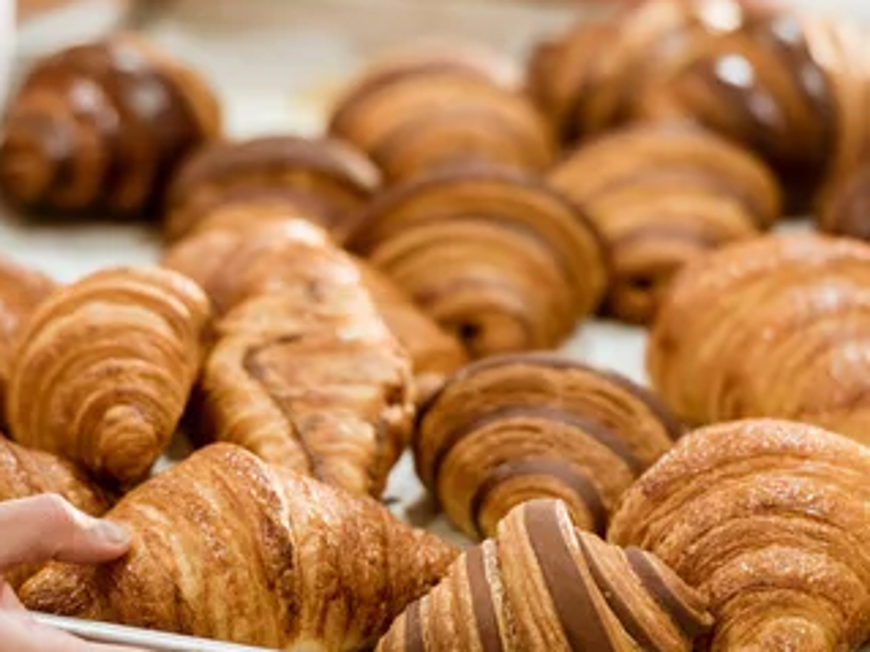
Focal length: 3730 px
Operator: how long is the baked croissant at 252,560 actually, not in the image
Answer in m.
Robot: 0.13m
